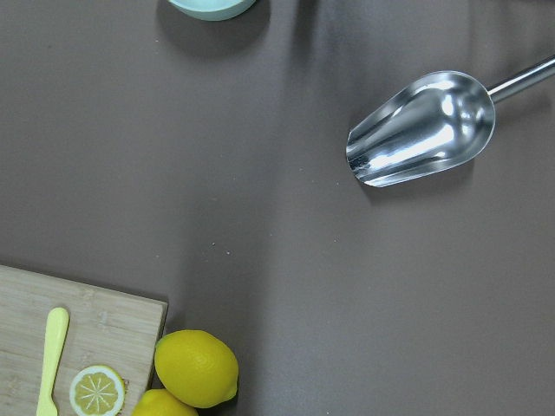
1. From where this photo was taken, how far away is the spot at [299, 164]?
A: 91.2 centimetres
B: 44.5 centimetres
B: 44.5 centimetres
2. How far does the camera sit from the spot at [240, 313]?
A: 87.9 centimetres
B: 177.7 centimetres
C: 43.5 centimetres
C: 43.5 centimetres
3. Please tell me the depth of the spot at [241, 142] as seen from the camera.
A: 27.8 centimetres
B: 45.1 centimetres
B: 45.1 centimetres
